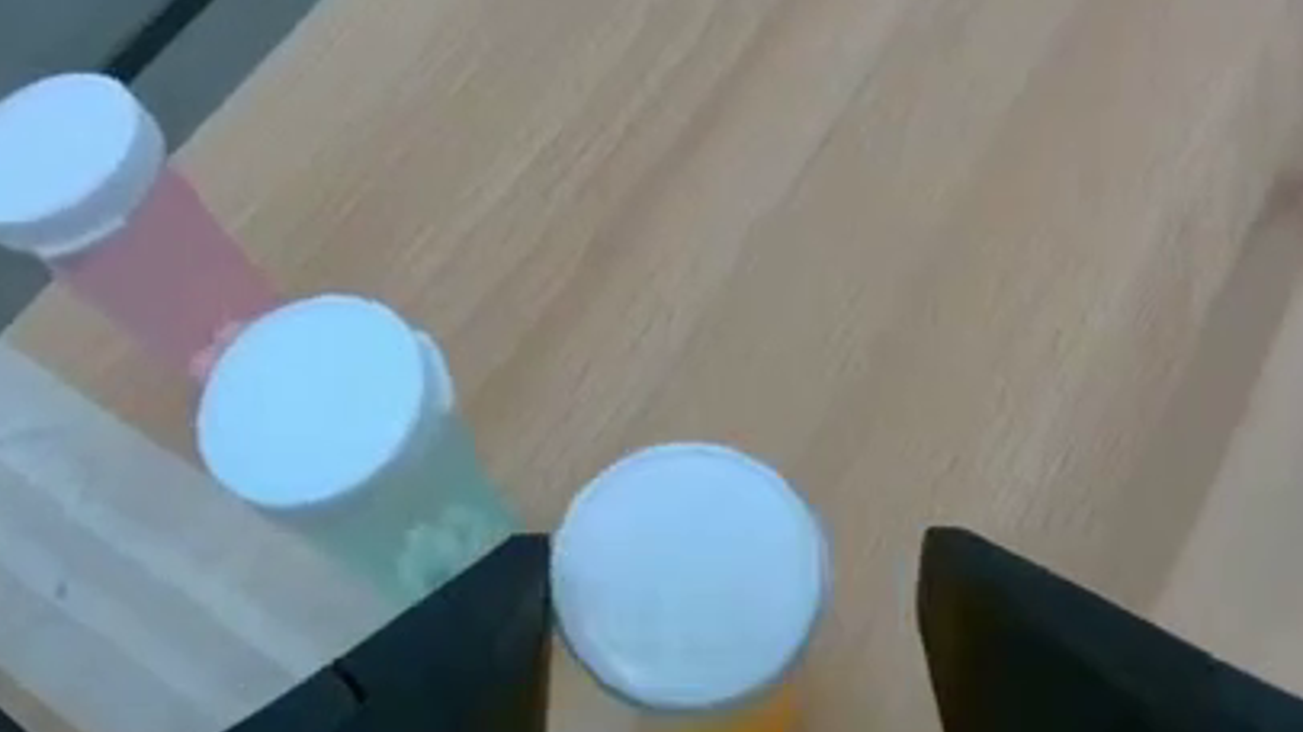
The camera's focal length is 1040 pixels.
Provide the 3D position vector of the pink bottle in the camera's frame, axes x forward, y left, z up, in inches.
(5.4, 3.0, 1.1)
